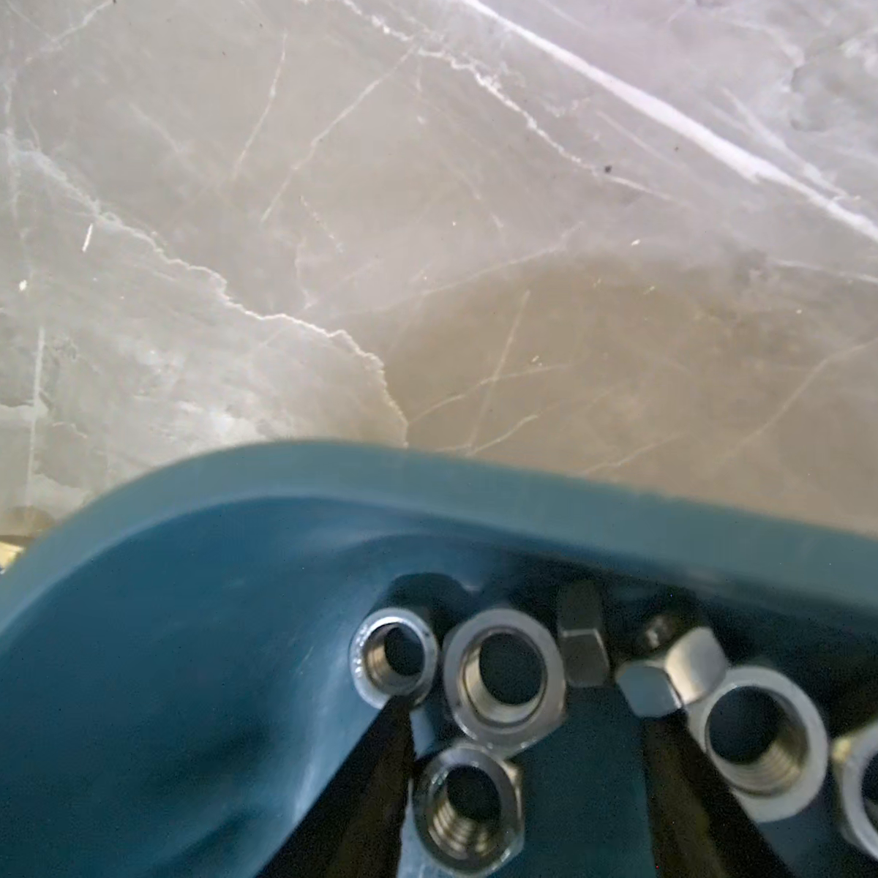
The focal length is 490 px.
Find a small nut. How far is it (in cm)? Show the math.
Location: (661, 681)
Edges: (621, 690), (715, 637)
Apparent size = √((715 − 621)² + (690 − 637)²) = 108 px
True size ≈ 1.9 cm
Distance from the camera = focal length × true size / apparent size = 490 × 1.9 / 108 = 8.6 cm
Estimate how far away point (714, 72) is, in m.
0.123
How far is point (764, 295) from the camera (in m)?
0.113
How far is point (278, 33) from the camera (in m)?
0.144
